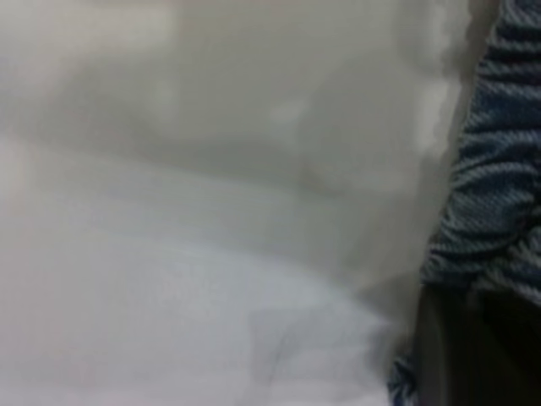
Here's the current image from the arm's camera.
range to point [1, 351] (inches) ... 5.0
